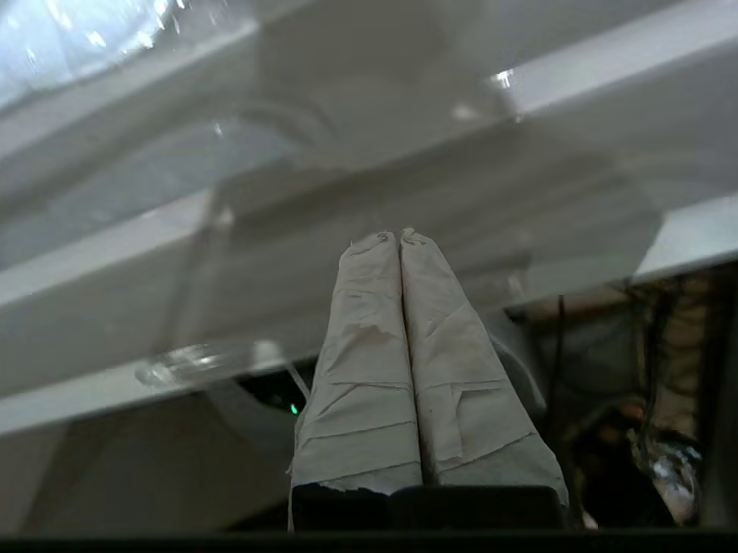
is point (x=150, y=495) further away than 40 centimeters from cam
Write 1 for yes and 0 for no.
1
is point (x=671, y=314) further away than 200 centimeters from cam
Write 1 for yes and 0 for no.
0
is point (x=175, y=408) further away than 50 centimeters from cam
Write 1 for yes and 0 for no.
1
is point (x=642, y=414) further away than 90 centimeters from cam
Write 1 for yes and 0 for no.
1
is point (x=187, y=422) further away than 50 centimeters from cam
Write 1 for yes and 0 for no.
1
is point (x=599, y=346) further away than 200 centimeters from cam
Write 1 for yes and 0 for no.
0
